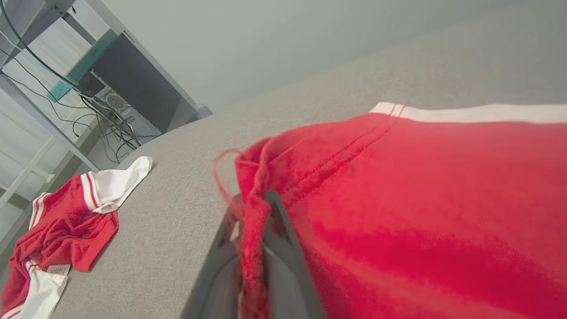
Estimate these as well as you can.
The point at (134, 265) or the point at (465, 200): which one is farther away from the camera?

the point at (134, 265)

Which one is closer up, the point at (137, 255) or the point at (550, 290)?

the point at (550, 290)

How much farther from the camera is the point at (83, 122) than the point at (403, 282) in mm?

approximately 1709 millimetres

Determine whether the point at (3, 63) is located at a distance greater than 2000 millimetres from the camera.

no

